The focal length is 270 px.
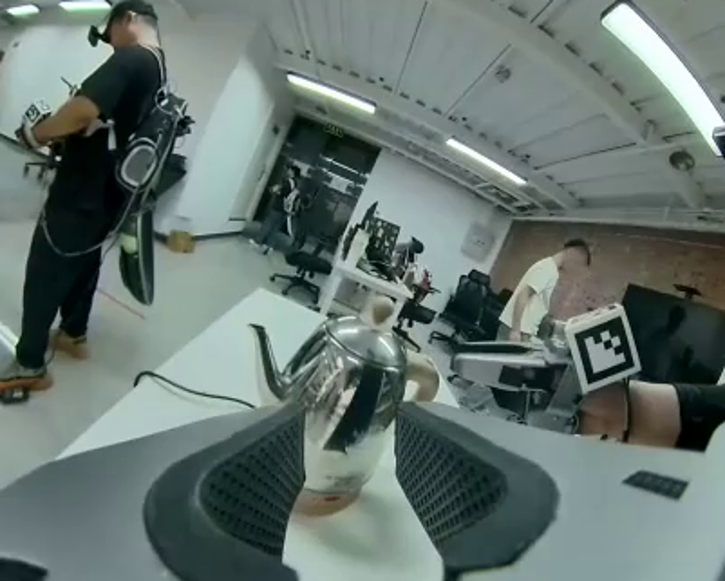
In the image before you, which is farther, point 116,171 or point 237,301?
point 237,301

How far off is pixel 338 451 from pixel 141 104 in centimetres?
119.6

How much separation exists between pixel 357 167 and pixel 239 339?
4568mm

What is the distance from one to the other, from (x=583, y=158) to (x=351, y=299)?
3189 millimetres

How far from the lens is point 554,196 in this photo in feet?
11.600

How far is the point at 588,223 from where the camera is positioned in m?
3.313

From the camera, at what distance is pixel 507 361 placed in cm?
27.7

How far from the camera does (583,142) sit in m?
2.252

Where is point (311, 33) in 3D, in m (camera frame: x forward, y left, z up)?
(2.349, 0.553, 2.940)

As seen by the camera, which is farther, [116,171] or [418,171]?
[418,171]

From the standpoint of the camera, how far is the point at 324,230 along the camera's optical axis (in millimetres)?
4776

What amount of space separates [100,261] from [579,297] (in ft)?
14.933

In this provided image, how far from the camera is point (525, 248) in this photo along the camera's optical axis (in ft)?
14.849

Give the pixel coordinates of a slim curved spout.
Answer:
(270, 371)

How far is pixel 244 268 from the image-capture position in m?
3.290

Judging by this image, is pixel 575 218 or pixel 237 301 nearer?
pixel 237 301

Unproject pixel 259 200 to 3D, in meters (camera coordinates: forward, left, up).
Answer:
(4.840, 1.970, 1.724)

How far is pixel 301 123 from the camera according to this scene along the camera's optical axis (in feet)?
14.163
